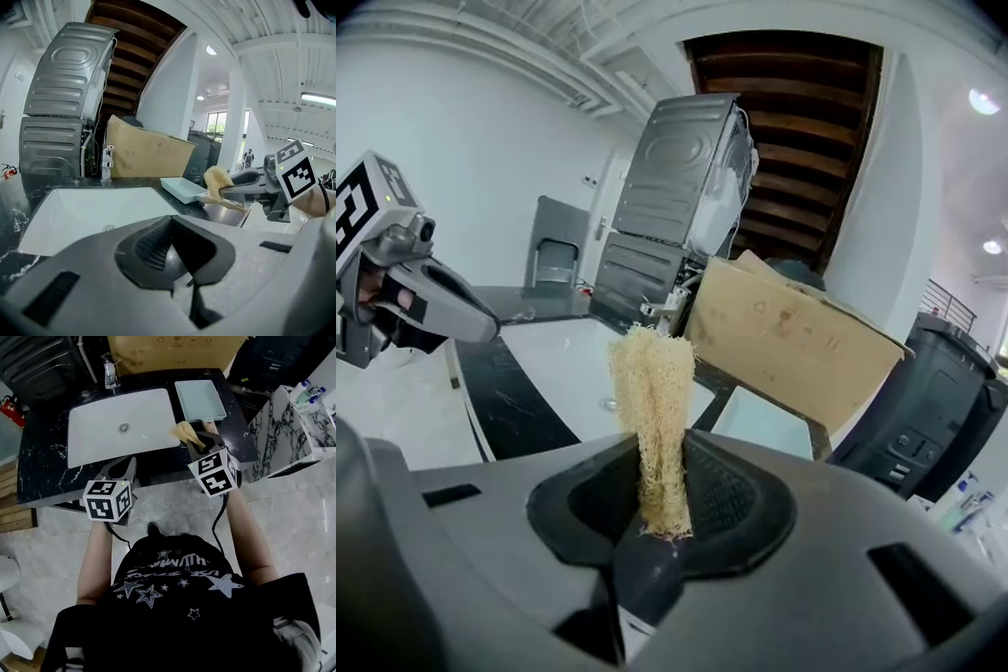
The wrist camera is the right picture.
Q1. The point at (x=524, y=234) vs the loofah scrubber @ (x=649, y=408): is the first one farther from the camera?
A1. yes

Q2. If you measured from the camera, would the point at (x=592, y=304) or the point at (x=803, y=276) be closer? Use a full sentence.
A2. From the camera's viewpoint, the closer of the point at (x=592, y=304) and the point at (x=803, y=276) is the point at (x=592, y=304).

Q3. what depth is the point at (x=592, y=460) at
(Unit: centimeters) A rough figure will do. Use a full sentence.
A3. In this image, the depth of the point at (x=592, y=460) is roughly 7 centimetres.

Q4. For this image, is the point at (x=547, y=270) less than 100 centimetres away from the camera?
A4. no

